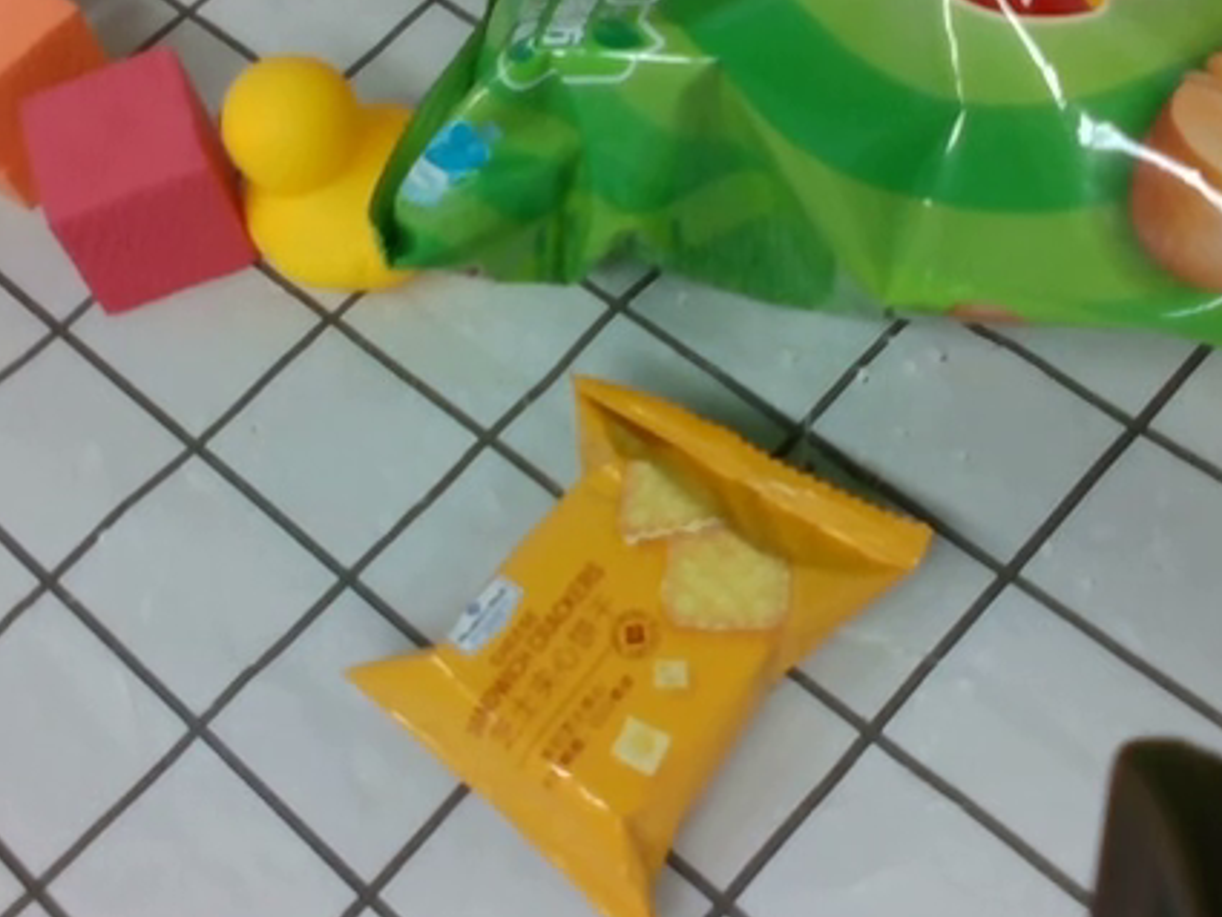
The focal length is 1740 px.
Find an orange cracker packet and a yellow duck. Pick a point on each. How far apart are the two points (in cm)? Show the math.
Orange cracker packet: at (602, 676), depth ≈ 28.6 cm
Yellow duck: at (306, 148), depth ≈ 35.2 cm
Offset in the image plane ≈ 11.2 cm
Depth offset = 35.2 - 28.6 = 6.6 cm
Distance = sqrt(offset in the image plane^2 + depth offset^2) = sqrt(11.2^2 + 6.6^2) = 13.0 cm
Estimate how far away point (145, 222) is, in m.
0.358
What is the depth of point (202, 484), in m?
0.349
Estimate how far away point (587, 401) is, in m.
0.319
